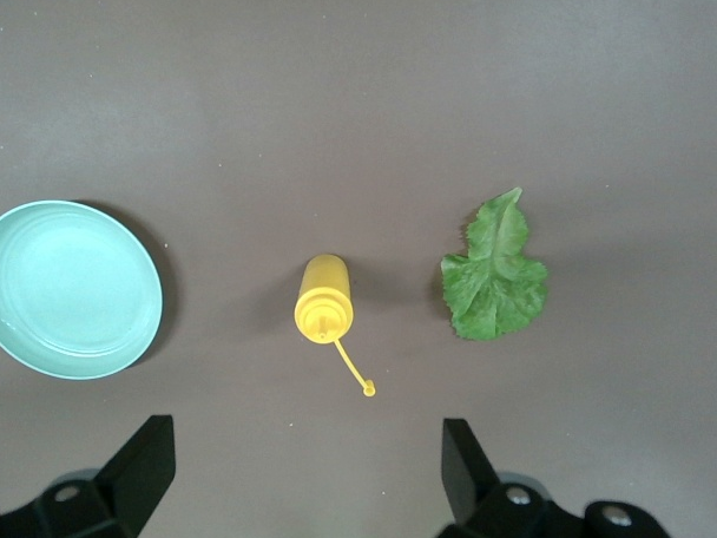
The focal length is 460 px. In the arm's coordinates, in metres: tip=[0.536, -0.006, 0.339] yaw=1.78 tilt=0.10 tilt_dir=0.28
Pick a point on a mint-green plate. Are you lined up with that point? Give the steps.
Mint-green plate: pixel (65, 287)
Going straight down, the gripper lands at: (326, 251)
Gap right in the image ≈ -0.287 m
Gap up in the image ≈ -0.034 m
Image right, in the arm's axes = (cos(yaw), sin(yaw)) = (cos(1.78), sin(1.78)) = (-0.208, 0.978)
Image up, in the arm's axes = (-sin(yaw), cos(yaw)) = (-0.978, -0.208)
Move = gap right * image right + gap up * image up = -0.287 * (-0.208, 0.978) + (-0.034) * (-0.978, -0.208) = (0.093, -0.274) m
New position = tip + move = (0.536, -0.006) + (0.093, -0.274) = (0.629, -0.280) m
Distance to move = sqrt(0.093^2 + (-0.274)^2) = 0.289 m
Lined up (within 0.02 m)? 0.289 >= 0.02, so no
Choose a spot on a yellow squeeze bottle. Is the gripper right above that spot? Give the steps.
Yellow squeeze bottle: pixel (324, 307)
Going straight down, the gripper lands at: (326, 251)
Gap right in the image ≈ 0.000 m
Gap up in the image ≈ -0.015 m
Image right, in the arm's axes = (cos(yaw), sin(yaw)) = (cos(1.78), sin(1.78)) = (-0.208, 0.978)
Image up, in the arm's axes = (-sin(yaw), cos(yaw)) = (-0.978, -0.208)
Move = gap right * image right + gap up * image up = 0.000 * (-0.208, 0.978) + (-0.015) * (-0.978, -0.208) = (0.015, 0.003) m
New position = tip + move = (0.536, -0.006) + (0.015, 0.003) = (0.551, -0.003) m
Distance to move = sqrt(0.015^2 + 0.003^2) = 0.015 m
Lined up (within 0.02 m)? 0.015 < 0.02, so yes
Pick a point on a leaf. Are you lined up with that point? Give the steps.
Leaf: pixel (495, 290)
Going straight down, the gripper lands at: (326, 251)
Gap right in the image ≈ 0.185 m
Gap up in the image ≈ -0.045 m
Image right, in the arm's axes = (cos(yaw), sin(yaw)) = (cos(1.78), sin(1.78)) = (-0.208, 0.978)
Image up, in the arm's axes = (-sin(yaw), cos(yaw)) = (-0.978, -0.208)
Move = gap right * image right + gap up * image up = 0.185 * (-0.208, 0.978) + (-0.045) * (-0.978, -0.208) = (0.006, 0.190) m
New position = tip + move = (0.536, -0.006) + (0.006, 0.190) = (0.542, 0.184) m
Distance to move = sqrt(0.006^2 + 0.190^2) = 0.190 m
Lined up (within 0.02 m)? 0.190 >= 0.02, so no
